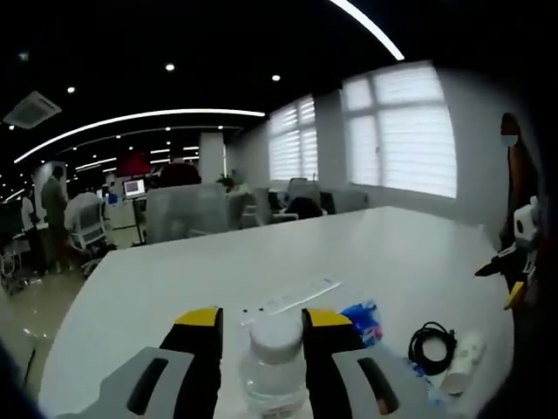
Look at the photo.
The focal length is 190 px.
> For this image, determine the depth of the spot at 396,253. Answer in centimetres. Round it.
58 cm
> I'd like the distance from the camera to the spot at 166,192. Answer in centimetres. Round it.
94 cm
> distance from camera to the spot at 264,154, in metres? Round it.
5.22 m
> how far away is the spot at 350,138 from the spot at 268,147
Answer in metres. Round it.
2.78 m
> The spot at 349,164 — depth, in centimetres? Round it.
277 cm
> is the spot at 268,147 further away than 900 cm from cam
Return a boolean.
False
